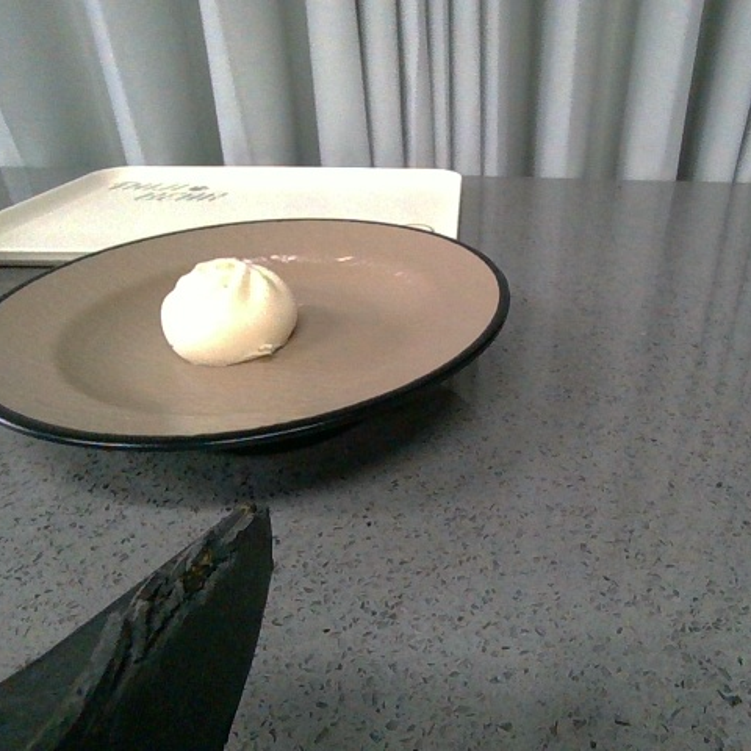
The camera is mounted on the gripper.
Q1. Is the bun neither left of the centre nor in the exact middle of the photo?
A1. no

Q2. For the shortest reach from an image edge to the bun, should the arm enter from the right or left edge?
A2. left

